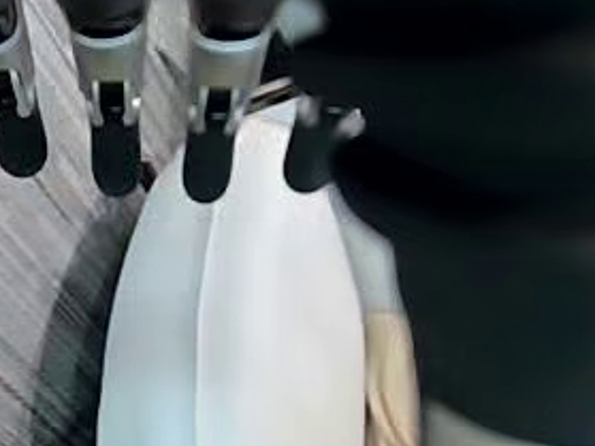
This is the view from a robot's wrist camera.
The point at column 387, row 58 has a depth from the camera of 65 mm.
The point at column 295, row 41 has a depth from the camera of 77 mm.
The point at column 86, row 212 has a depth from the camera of 1148 mm.
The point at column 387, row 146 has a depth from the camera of 72 mm.
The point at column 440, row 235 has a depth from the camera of 69 mm.
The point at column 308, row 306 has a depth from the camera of 935 mm.
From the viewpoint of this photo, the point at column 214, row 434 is 750 mm away.
